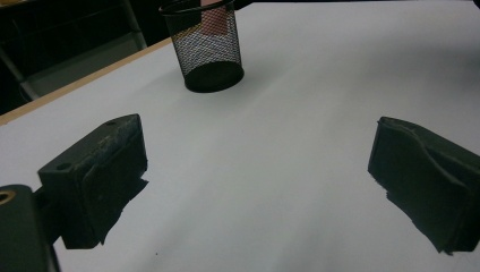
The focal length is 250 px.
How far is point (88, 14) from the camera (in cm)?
152.6
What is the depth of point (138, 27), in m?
1.684
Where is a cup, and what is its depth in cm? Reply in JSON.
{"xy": [208, 48], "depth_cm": 28.5}
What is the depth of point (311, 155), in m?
0.204
